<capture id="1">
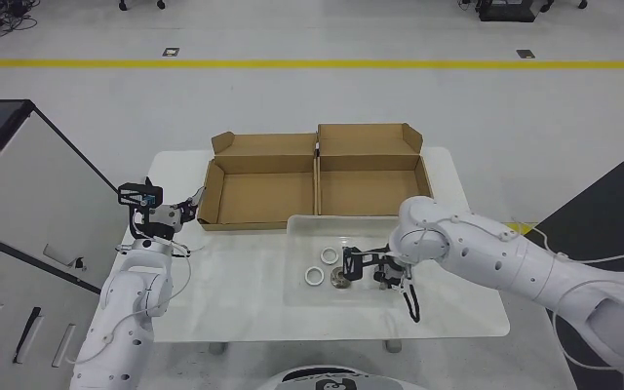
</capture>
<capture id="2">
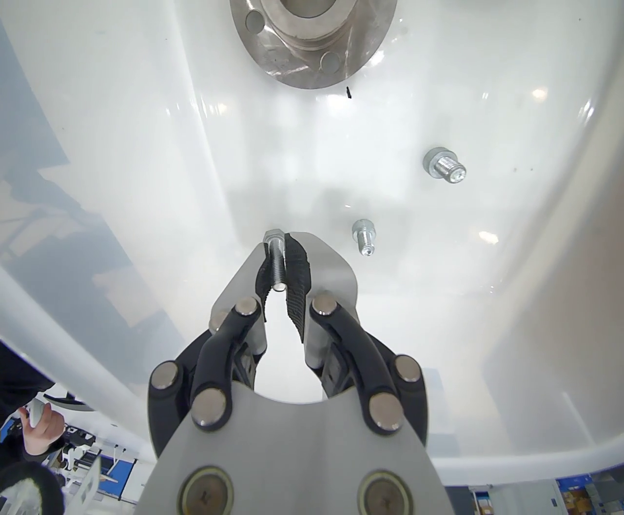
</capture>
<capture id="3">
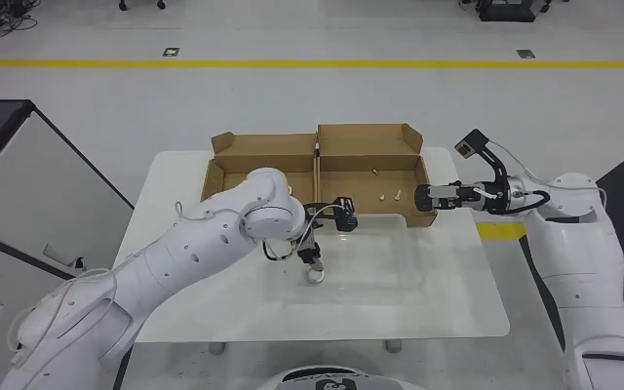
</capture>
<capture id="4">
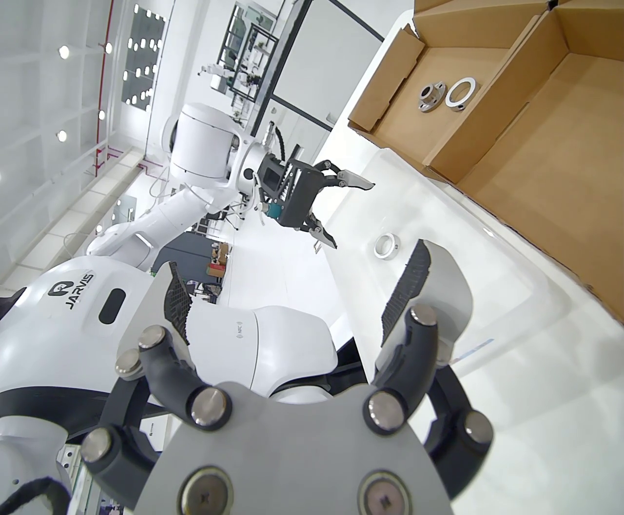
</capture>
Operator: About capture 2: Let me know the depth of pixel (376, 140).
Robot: ~10.4cm
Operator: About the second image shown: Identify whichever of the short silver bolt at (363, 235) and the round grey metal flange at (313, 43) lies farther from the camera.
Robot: the short silver bolt
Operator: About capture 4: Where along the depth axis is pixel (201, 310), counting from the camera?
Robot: ~48.3cm
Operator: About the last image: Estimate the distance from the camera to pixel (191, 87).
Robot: ~542.1cm
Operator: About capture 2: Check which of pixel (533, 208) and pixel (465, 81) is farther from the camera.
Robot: pixel (533, 208)
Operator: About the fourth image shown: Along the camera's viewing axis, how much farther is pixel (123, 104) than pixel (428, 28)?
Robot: ~489.9cm
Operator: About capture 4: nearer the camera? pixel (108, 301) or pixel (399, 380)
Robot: pixel (399, 380)
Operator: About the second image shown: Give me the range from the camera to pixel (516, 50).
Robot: ~7.7cm
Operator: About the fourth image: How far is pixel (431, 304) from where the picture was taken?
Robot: ~7.8cm
